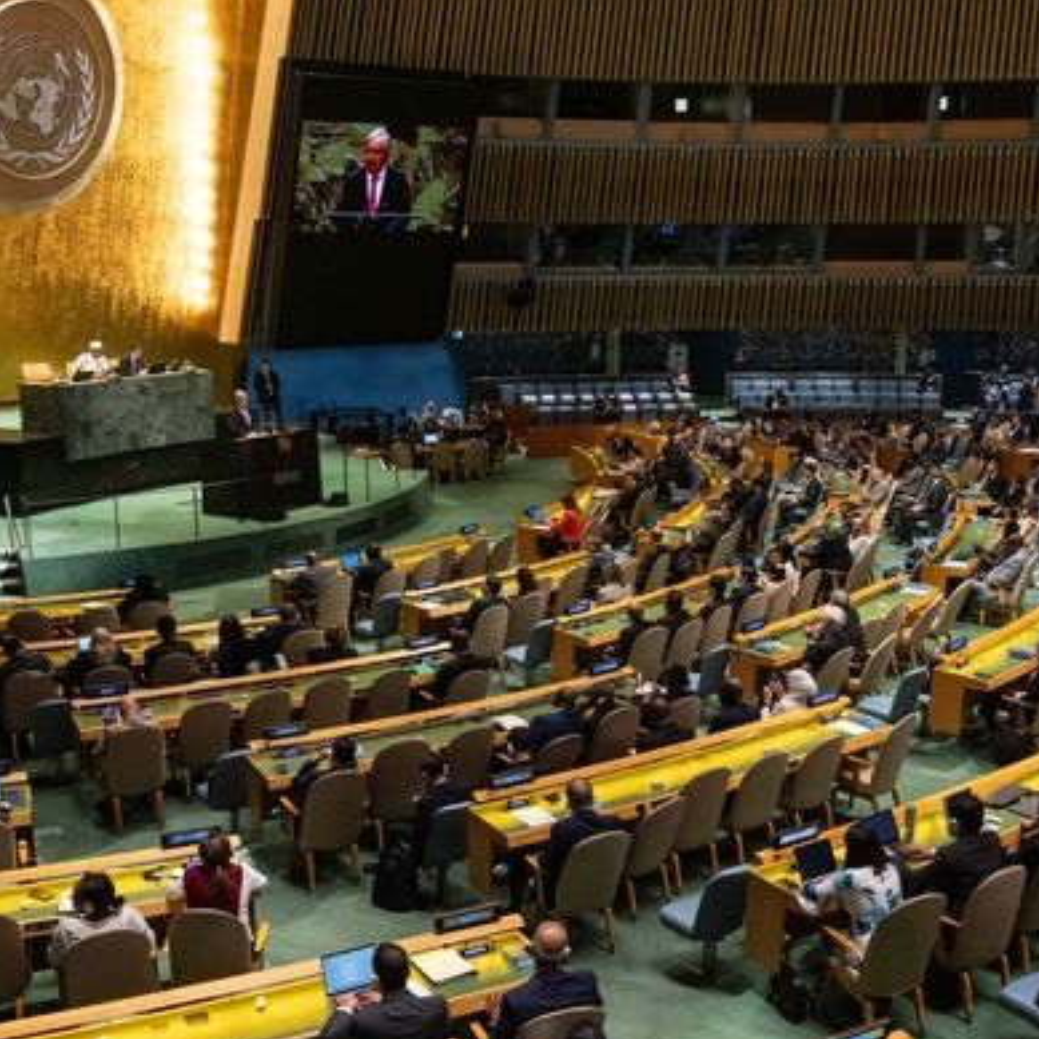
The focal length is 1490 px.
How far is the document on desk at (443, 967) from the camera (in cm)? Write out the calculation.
Opposite edges: (411, 958), (477, 971)
Physical size ~ 31.9 cm
Size in pixels = sqrt((477 - 411)**2 + (971 - 958)**2) = 67 px
Depth = focal length * physical size / size in pixels = 1490 * 31.9 / 67 = 709.4 cm
